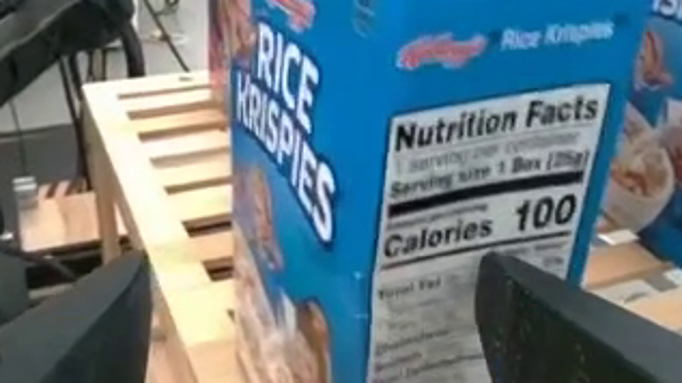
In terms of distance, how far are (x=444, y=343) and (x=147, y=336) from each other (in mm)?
49

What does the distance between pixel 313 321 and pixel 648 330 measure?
0.196 feet

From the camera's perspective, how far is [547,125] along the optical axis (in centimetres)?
10.3

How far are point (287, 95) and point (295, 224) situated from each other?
24 millimetres

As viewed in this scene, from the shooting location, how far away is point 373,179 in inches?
3.93

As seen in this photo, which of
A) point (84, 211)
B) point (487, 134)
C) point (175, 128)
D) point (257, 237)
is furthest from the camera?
point (84, 211)

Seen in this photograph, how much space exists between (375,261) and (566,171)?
32mm

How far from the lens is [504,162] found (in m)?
0.10

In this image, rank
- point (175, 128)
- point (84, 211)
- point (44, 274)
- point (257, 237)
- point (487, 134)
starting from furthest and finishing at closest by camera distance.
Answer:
point (84, 211) > point (44, 274) > point (175, 128) > point (257, 237) > point (487, 134)

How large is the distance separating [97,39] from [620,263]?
1.392ft

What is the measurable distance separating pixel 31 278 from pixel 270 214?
381 mm

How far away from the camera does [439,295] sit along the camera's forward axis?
0.370 ft

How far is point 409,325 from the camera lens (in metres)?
0.11

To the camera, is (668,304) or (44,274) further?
(44,274)

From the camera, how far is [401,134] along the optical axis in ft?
0.32

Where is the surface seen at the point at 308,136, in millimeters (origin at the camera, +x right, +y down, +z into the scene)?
(-5, -9, 112)

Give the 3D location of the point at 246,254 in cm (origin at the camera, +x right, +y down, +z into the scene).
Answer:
(-2.2, 1.4, 15.6)

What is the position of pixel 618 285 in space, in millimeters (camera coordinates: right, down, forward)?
(87, 29, 233)

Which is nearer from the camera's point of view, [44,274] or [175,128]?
[175,128]

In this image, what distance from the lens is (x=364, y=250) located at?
4.14 inches

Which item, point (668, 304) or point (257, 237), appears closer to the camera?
point (257, 237)

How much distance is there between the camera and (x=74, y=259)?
1.561 feet

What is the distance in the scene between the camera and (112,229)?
0.40 meters
